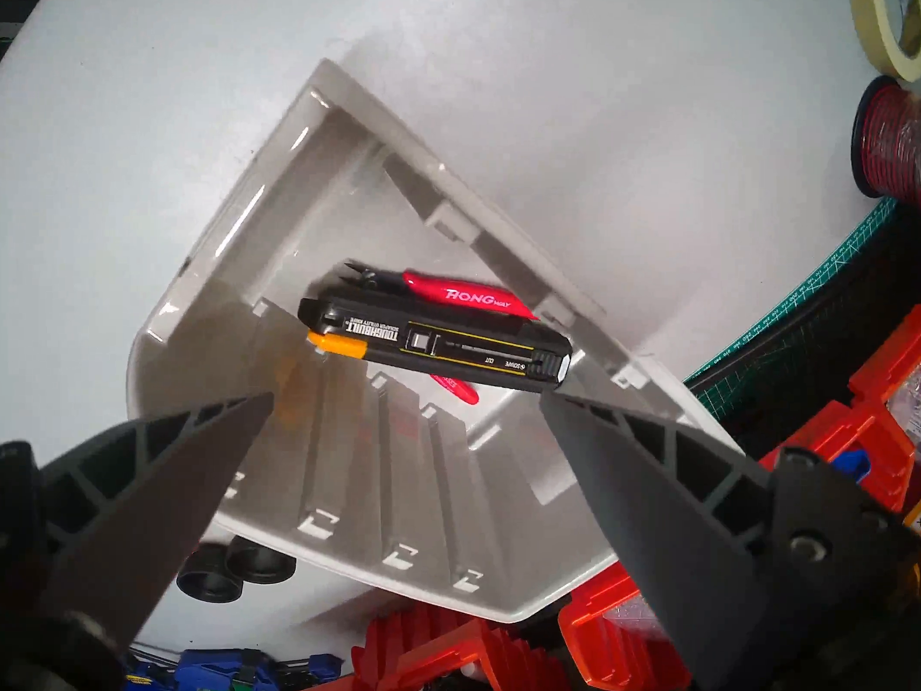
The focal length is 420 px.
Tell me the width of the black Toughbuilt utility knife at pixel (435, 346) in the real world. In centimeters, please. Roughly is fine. Around 4 centimeters across.
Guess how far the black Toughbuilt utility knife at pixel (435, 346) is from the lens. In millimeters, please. Roughly 230 millimeters from the viewpoint.
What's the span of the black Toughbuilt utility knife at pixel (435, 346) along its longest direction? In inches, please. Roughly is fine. I make the black Toughbuilt utility knife at pixel (435, 346) about 6 inches.
